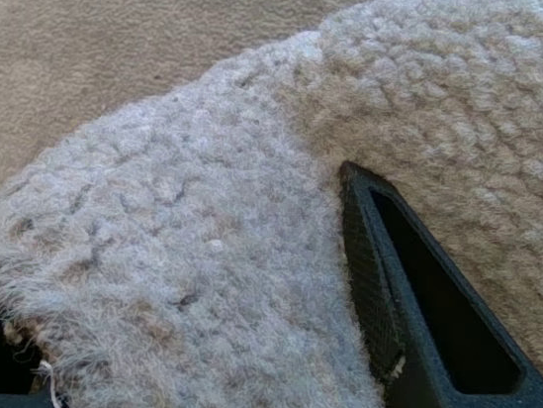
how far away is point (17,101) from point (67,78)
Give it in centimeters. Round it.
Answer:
About 5 cm.
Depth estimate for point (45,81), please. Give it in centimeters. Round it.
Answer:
Roughly 46 cm from the viewpoint.
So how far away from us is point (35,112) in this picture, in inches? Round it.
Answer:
I'd say 18 in.
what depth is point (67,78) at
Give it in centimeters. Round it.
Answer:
It's 45 cm away.
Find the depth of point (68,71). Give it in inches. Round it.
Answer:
About 18 in.
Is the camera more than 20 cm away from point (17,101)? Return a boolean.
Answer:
True
